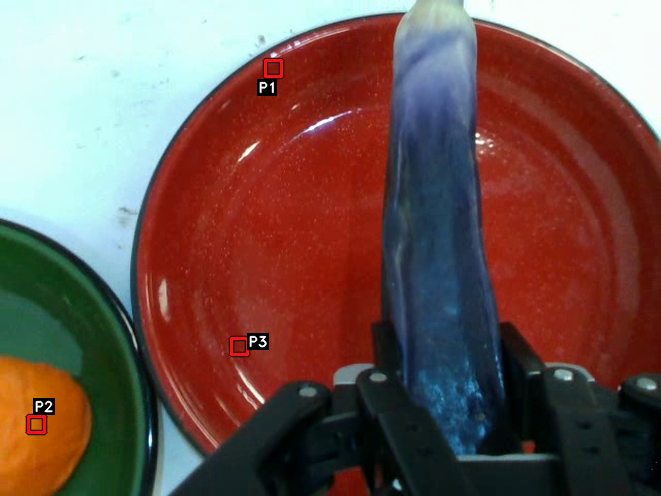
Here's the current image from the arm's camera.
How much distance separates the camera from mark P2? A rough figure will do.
~10 in
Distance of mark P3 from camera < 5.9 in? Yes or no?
No
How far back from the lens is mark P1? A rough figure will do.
~12 in
